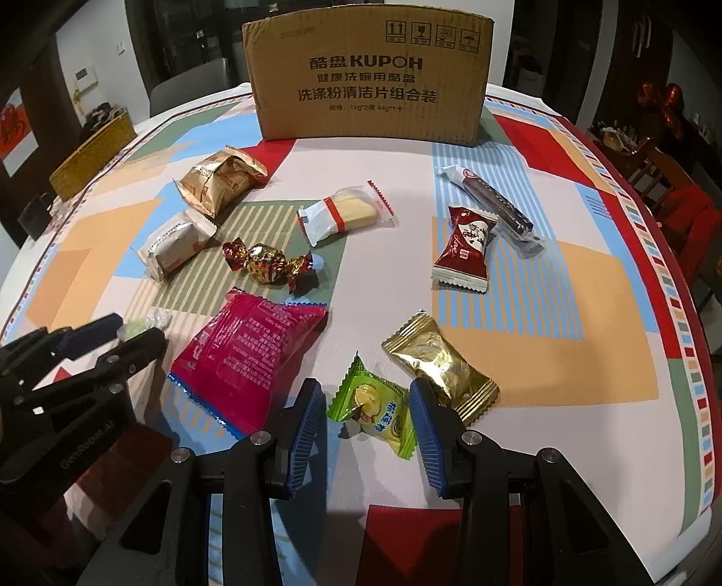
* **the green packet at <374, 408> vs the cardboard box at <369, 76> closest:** The green packet
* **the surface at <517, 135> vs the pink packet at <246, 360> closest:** The pink packet at <246, 360>
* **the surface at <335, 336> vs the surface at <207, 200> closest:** The surface at <335, 336>
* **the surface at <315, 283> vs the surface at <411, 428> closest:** The surface at <411, 428>
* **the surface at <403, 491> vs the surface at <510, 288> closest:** The surface at <403, 491>
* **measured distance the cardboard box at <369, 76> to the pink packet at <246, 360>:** 10 inches
